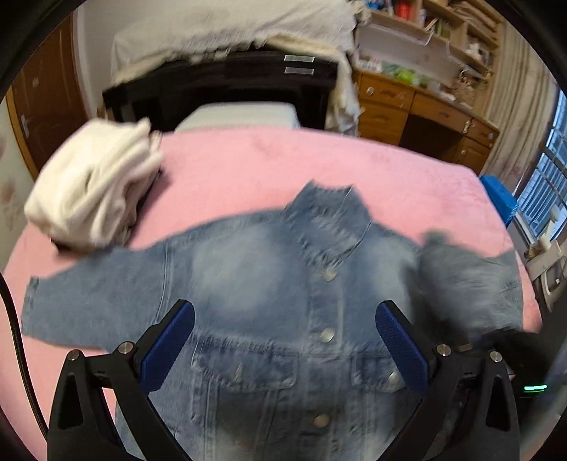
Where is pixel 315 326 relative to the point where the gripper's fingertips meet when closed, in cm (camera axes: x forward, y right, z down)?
(13.0, 4.2, 7.5)

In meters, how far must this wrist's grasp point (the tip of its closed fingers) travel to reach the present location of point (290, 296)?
0.161

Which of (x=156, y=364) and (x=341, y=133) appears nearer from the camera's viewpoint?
(x=156, y=364)

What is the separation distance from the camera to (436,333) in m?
0.232

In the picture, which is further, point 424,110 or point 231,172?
point 424,110

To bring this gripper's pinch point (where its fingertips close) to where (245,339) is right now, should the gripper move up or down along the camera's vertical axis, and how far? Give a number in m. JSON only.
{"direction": "down", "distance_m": 0.088}

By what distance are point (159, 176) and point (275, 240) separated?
0.353m

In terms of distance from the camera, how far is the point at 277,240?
33.7cm

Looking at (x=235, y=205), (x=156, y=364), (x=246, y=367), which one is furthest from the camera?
(x=235, y=205)

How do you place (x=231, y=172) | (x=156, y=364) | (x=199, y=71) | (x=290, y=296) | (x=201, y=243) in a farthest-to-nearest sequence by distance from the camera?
(x=199, y=71) > (x=231, y=172) > (x=201, y=243) > (x=290, y=296) > (x=156, y=364)

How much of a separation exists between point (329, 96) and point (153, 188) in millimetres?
970

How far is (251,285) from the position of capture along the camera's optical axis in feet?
0.962

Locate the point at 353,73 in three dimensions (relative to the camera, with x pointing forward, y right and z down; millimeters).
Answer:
(896, 389, -916)

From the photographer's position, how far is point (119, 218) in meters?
0.304

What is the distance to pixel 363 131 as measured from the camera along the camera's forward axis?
3.586ft

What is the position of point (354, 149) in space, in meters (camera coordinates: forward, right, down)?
(0.536, 0.195, -0.247)

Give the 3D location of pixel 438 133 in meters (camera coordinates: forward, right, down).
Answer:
(1.087, 1.074, -0.738)

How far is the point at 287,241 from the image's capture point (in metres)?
0.336

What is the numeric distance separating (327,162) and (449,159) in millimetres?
1347

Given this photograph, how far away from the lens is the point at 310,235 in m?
0.344

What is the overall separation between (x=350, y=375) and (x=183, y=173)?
20.03 inches

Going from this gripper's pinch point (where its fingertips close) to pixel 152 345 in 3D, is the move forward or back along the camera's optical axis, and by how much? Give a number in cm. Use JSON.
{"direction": "back", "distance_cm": 6.3}

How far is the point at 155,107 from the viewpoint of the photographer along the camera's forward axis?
113.9 centimetres

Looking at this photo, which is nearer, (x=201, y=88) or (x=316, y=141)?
(x=316, y=141)

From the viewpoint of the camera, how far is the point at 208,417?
18.1 centimetres

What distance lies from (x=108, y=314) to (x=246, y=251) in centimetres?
25.2

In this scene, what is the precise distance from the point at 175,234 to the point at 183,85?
111.8cm
